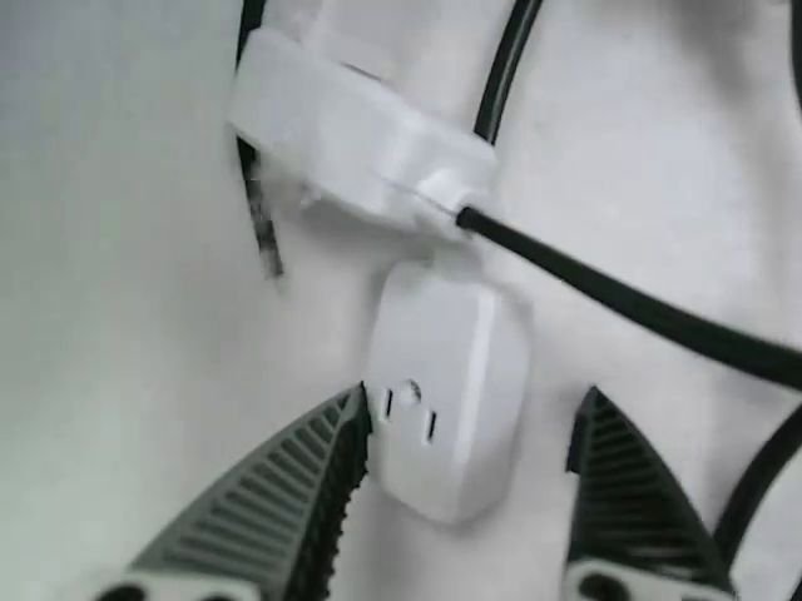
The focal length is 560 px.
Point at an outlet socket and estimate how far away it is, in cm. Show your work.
Pixel: (442, 364)
Opposite edges: (419, 514), (465, 275)
Size in pixels = √((465 - 419)² + (514 - 275)²) = 243 px
True size ≈ 5.8 cm
Distance = focal length × true size / size in pixels = 560 × 5.8 / 243 = 13.4 cm
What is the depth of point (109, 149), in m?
0.184
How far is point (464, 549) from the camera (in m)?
0.158
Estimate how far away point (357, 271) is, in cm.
16.3
